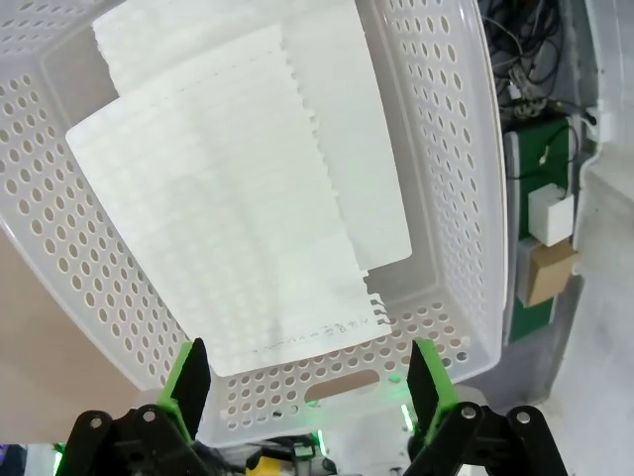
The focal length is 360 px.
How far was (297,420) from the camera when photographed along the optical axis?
225 millimetres

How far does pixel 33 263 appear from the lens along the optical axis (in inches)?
5.05

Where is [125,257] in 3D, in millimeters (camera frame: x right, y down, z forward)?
(-119, 6, 202)

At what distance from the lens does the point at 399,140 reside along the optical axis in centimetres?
19.9

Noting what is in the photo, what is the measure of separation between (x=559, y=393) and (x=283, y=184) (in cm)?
239.6

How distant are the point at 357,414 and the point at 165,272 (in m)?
0.158

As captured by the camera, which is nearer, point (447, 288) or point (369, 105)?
point (369, 105)

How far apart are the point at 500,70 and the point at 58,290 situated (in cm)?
123.2

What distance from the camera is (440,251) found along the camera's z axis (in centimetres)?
24.1

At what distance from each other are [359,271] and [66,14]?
236mm

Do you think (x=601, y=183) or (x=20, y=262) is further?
(x=601, y=183)

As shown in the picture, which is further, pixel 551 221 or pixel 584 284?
pixel 584 284

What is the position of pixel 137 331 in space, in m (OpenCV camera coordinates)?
(-0.106, 0.049, 0.191)

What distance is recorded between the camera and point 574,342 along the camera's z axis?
1.506 metres

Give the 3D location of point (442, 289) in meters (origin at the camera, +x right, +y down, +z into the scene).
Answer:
(0.095, 0.031, 0.261)

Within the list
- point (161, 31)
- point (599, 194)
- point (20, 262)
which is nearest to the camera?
point (161, 31)

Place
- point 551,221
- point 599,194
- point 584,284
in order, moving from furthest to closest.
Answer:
point 584,284 > point 599,194 > point 551,221

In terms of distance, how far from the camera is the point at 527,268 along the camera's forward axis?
116.3cm

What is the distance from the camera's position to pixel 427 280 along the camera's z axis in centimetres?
26.1

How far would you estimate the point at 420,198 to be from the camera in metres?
0.221

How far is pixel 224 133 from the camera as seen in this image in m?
0.184

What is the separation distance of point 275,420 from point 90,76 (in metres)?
0.245

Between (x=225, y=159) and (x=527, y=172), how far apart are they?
1099 millimetres
